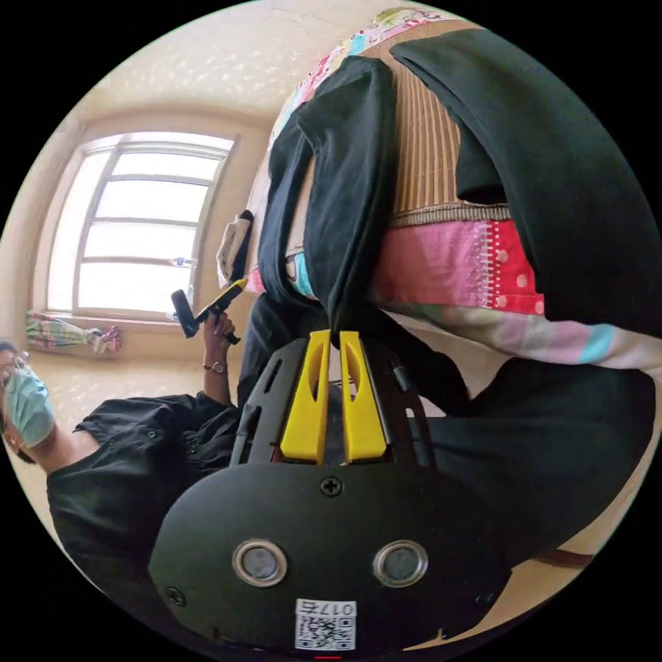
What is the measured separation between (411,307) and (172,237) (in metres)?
2.279

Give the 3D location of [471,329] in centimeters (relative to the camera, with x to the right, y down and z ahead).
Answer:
(14.4, -0.9, 17.0)

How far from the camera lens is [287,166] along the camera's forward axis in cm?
43.5

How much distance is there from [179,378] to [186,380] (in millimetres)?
69

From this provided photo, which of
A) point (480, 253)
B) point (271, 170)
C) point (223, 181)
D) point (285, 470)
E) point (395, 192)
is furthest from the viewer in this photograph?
point (223, 181)

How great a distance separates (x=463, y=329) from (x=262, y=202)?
0.969m

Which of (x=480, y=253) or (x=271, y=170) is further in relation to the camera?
(x=271, y=170)

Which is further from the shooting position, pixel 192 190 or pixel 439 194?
pixel 192 190

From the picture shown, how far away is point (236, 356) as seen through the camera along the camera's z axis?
188.5 centimetres

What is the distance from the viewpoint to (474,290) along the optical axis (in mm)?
141

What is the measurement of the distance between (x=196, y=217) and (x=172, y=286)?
0.745 meters

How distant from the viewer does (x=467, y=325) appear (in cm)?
16.8

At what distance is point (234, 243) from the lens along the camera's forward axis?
84.5 centimetres

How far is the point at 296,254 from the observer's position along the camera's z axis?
35.9 cm

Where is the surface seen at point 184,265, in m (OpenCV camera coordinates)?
(-1.401, -0.695, 1.443)

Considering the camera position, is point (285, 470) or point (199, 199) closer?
point (285, 470)

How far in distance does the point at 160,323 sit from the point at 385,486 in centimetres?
215.8

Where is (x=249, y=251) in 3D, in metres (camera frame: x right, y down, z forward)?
(-0.416, -0.437, 0.863)

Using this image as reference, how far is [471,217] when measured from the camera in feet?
0.377

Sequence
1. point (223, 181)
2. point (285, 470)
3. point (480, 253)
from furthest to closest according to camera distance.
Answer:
point (223, 181) → point (480, 253) → point (285, 470)

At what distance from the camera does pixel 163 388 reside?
3.571ft

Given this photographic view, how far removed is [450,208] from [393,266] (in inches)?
3.30

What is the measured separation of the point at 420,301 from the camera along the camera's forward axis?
18.8 centimetres
